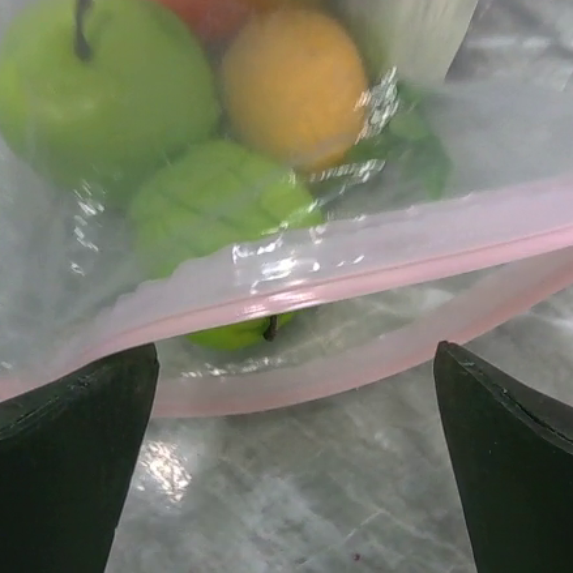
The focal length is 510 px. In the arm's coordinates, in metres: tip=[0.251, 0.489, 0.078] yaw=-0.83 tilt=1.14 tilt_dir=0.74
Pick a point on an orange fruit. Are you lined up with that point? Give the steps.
Orange fruit: at (294, 77)
Where the gripper would land if lowered straight down: (301, 376)
Offset right in the image ≈ -0.001 m
Offset up in the image ≈ 0.100 m
Image right, in the arm's axes = (cos(yaw), sin(yaw)) = (cos(-0.83), sin(-0.83)) = (0.675, -0.738)
Image up, in the arm's axes = (-sin(yaw), cos(yaw)) = (0.738, 0.675)
Move = offset right × image right + offset up × image up = -0.001 × (0.675, -0.738) + 0.100 × (0.738, 0.675) = (0.073, 0.068) m
New position = tip + move = (0.251, 0.489) + (0.073, 0.068) = (0.324, 0.557) m
Distance to move = √(0.073² + 0.068²) = 0.100 m
Lined up (within 0.02 m)? 0.100 ≥ 0.02, so no
